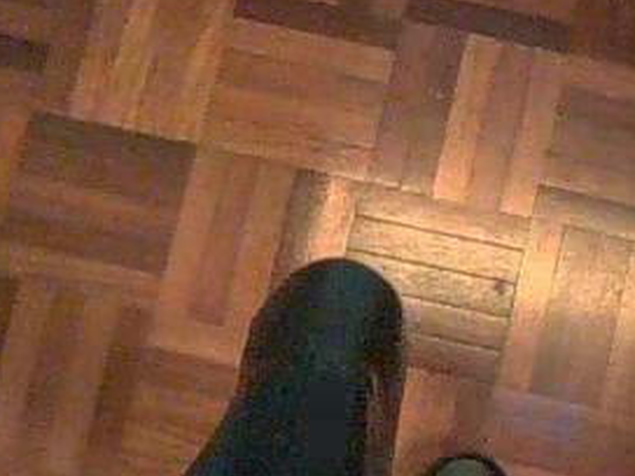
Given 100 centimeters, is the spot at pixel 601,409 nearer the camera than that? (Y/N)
Y

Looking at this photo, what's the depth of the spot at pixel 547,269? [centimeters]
63.4

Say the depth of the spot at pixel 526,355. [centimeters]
62.9

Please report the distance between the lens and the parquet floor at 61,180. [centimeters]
67.6

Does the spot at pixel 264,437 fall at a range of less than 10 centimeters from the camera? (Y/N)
Y

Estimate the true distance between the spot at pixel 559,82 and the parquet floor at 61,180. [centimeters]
34.5

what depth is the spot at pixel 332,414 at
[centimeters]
7.2

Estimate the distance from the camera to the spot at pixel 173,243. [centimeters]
66.1

